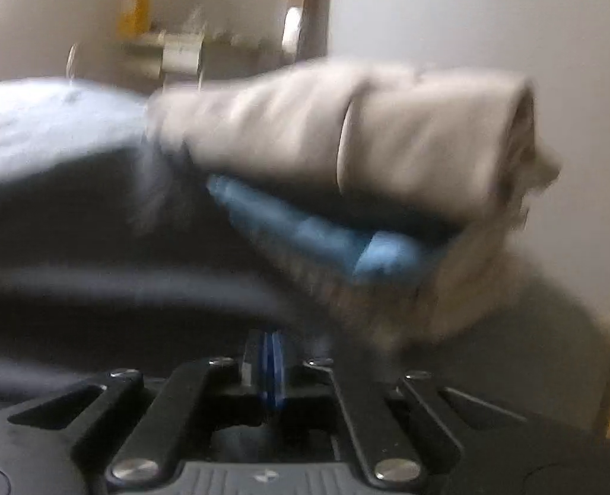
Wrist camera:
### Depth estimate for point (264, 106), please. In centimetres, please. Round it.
roughly 25 centimetres

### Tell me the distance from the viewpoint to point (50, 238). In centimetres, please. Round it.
roughly 18 centimetres

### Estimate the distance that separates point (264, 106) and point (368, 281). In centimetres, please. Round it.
roughly 12 centimetres

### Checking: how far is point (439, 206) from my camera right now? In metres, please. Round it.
roughly 0.19 metres

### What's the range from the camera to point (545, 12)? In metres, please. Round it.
roughly 1.14 metres

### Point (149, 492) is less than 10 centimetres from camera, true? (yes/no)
yes

